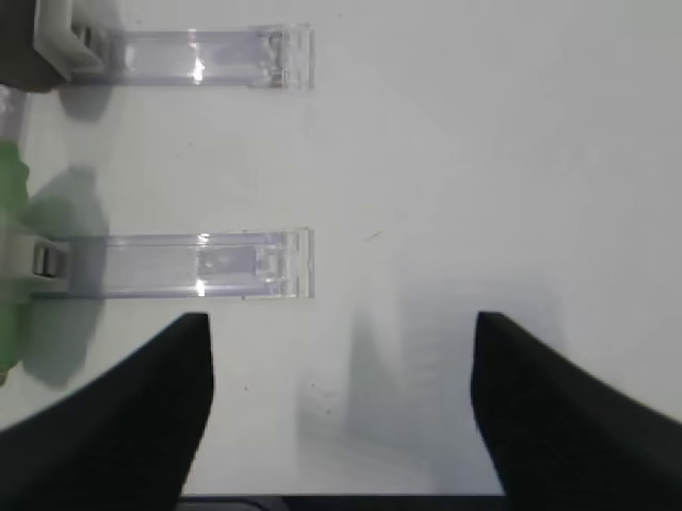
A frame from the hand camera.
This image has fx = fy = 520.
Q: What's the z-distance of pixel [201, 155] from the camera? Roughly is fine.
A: about 298 mm
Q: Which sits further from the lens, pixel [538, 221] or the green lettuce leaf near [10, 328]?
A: pixel [538, 221]
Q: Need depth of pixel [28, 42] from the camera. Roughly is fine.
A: about 259 mm
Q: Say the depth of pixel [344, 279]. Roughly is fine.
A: about 284 mm
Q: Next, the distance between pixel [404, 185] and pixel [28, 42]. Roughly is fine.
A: about 206 mm
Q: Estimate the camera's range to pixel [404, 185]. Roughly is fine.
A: about 296 mm
